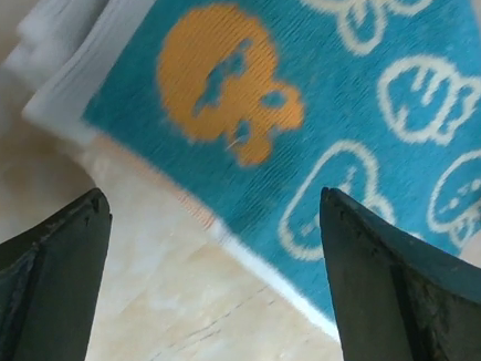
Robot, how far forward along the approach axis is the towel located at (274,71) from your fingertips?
Estimated 3.5 cm.
